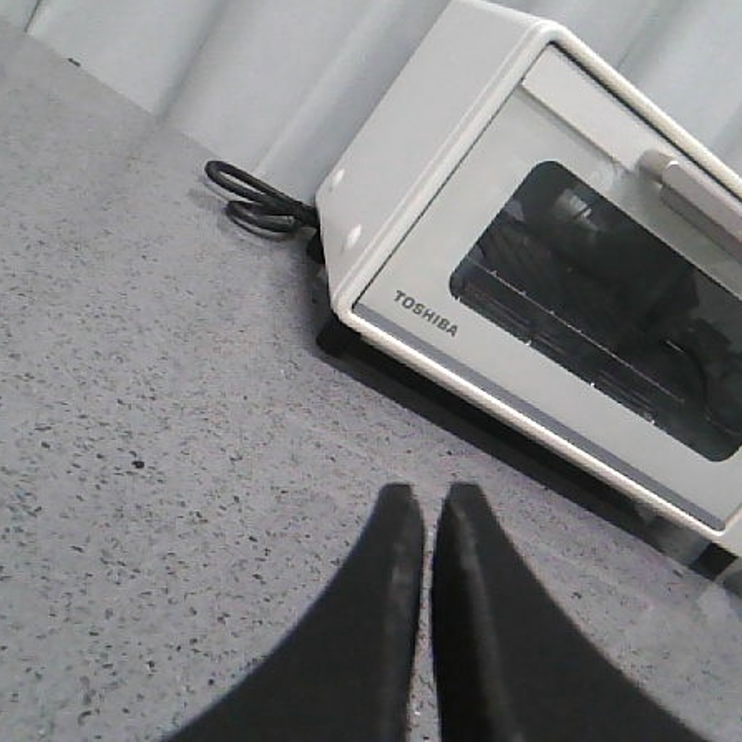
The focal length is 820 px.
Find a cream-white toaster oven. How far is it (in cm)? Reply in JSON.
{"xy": [563, 193], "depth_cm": 41.3}
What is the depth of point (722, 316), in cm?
46.0
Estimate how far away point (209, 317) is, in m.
0.395
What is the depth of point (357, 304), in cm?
41.9
